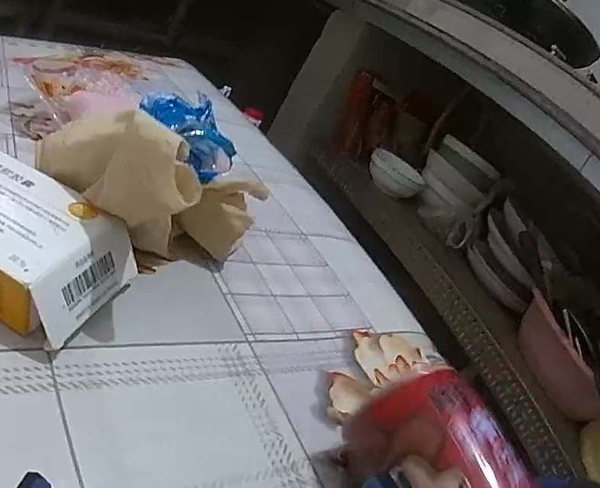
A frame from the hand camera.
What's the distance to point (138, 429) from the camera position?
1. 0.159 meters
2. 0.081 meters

1

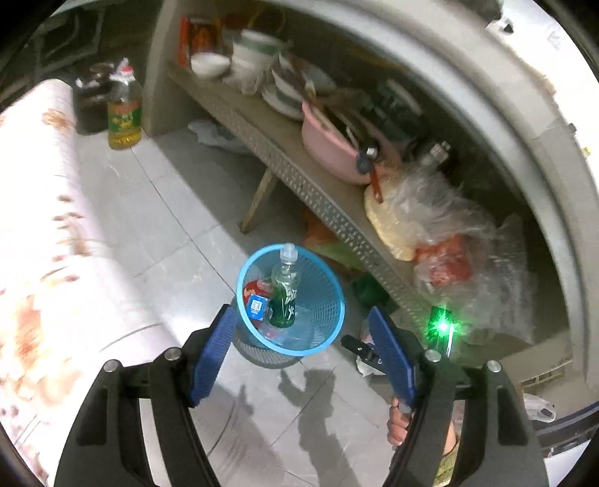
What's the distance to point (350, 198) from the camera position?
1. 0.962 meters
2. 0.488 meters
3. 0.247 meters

2

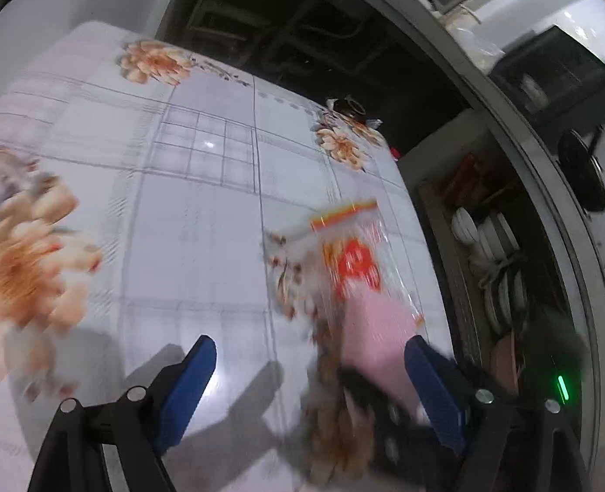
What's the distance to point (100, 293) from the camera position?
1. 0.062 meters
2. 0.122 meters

2

